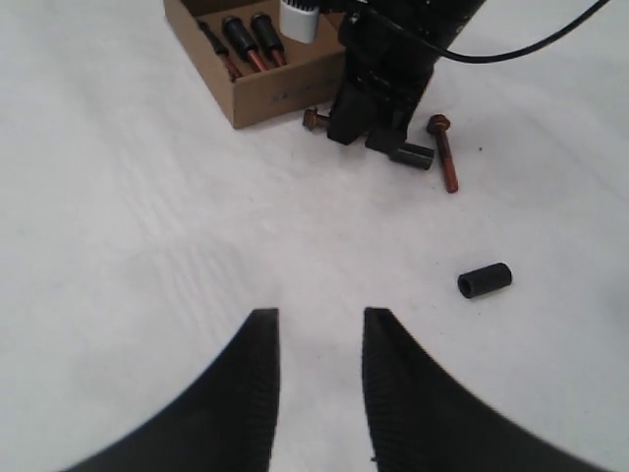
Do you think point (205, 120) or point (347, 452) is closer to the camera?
Point (347, 452)
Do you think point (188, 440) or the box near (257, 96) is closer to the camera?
Point (188, 440)
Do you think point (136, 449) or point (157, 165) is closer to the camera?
Point (136, 449)
